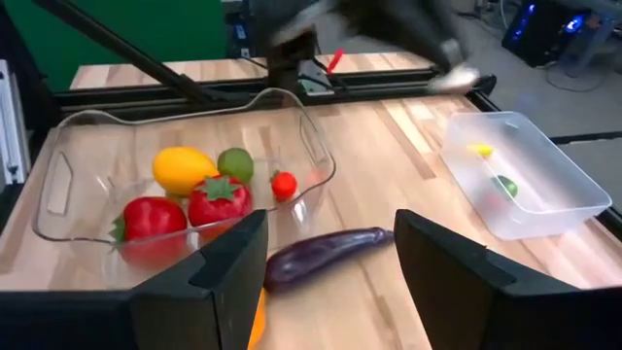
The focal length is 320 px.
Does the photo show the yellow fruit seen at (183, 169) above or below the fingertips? In the photo, the yellow fruit seen at (183, 169) is above the fingertips.
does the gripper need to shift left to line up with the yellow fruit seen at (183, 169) Yes
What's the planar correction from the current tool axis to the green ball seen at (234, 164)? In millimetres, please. Aligning the claw with the green ball seen at (234, 164) in gripper coordinates takes 101 millimetres left and 71 millimetres down.
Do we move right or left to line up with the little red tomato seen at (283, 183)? Left, as far as I can tell.
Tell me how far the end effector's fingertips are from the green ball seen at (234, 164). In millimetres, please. About 294 millimetres.
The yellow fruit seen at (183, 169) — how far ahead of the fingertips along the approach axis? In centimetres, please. It's 24.2 centimetres.
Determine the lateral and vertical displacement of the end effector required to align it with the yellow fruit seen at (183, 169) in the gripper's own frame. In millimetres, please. Move the gripper 154 millimetres left and 68 millimetres down.
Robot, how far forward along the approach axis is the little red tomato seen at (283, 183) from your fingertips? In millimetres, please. Around 262 millimetres forward.
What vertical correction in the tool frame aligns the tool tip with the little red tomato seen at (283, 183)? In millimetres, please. Shift 93 millimetres down.
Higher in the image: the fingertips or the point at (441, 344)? The fingertips are higher in the image.
